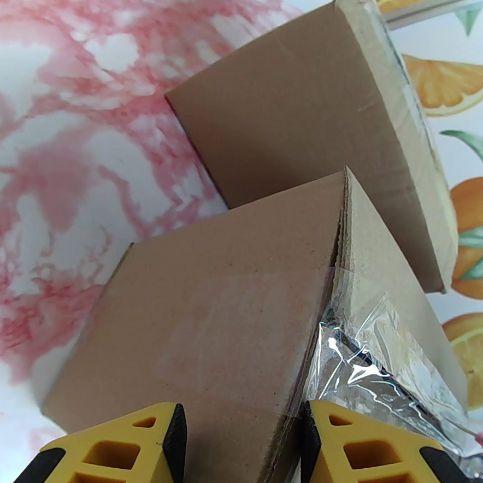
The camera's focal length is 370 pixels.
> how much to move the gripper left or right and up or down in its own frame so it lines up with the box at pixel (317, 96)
right by 6.3 cm, up by 6.1 cm
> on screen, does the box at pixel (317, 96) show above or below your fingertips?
above
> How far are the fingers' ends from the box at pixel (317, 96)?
19.5 cm
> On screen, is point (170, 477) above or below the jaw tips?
below
